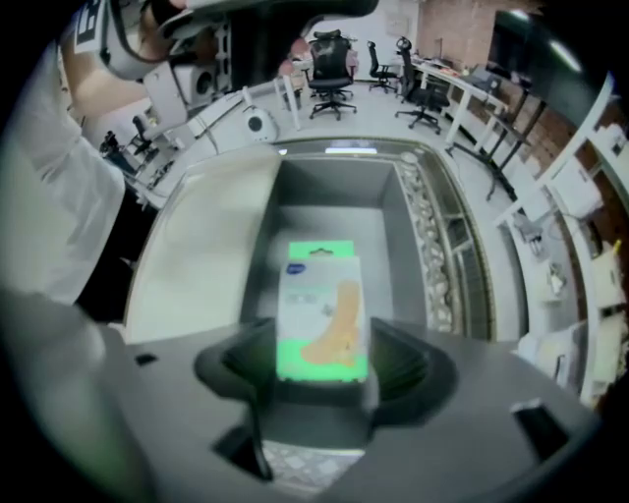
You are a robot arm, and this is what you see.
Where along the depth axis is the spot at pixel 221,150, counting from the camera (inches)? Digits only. 65.9
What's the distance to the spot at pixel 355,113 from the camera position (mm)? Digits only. 1660
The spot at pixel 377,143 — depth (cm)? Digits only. 24.6
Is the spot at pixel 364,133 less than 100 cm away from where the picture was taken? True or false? false
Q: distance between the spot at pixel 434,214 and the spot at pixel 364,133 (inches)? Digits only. 70.5
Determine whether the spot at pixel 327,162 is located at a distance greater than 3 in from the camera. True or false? true
